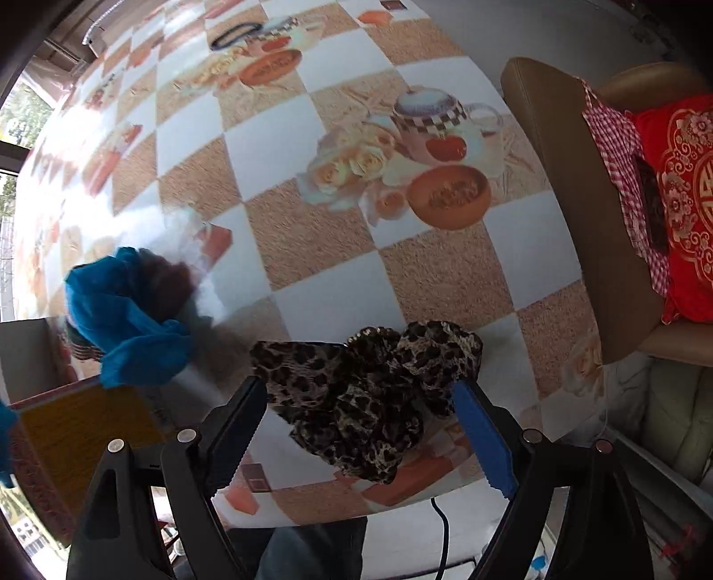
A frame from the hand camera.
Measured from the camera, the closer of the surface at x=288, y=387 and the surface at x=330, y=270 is the surface at x=288, y=387.
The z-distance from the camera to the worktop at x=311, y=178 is 151 millimetres.
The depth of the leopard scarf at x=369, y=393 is 119 millimetres.
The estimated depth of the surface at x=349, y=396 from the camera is 119 millimetres.
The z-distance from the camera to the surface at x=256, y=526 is 163 millimetres.
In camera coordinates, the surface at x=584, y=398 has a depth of 141 millimetres.
